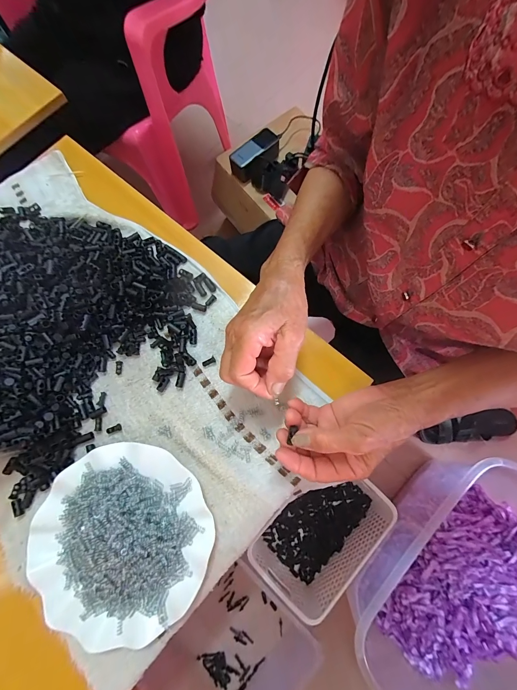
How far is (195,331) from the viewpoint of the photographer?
1.227 ft

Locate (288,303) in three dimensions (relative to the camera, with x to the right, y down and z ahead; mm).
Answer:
(28, -38, 269)

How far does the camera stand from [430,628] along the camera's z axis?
625 mm

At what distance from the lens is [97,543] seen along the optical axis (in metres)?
0.28

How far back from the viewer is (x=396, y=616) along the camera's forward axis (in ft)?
2.15

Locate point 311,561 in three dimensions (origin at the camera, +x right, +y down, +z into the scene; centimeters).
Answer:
(13.2, 53.5, 72.4)

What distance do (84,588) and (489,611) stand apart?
30.10 inches

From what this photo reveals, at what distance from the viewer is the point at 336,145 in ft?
1.07

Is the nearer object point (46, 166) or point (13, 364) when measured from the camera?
point (13, 364)

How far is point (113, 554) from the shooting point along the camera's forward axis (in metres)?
0.27

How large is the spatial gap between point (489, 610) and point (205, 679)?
25.00 inches

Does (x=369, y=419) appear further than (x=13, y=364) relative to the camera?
No

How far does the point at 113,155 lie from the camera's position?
0.74 metres

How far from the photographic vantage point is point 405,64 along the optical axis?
205 millimetres

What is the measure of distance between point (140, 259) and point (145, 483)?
0.28m

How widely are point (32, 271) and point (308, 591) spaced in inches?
33.25

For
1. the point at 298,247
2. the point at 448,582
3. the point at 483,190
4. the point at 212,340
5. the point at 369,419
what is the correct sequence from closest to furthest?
the point at 483,190
the point at 369,419
the point at 298,247
the point at 212,340
the point at 448,582

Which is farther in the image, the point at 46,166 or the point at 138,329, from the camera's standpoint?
the point at 46,166

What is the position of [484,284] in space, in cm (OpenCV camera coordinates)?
(19.5, -5.2, 25.1)

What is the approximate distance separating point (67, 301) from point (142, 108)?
0.69 metres

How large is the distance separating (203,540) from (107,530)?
9.5cm

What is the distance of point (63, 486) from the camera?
0.32m

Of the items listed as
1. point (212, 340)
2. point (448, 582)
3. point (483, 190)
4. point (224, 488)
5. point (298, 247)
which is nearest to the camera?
point (483, 190)
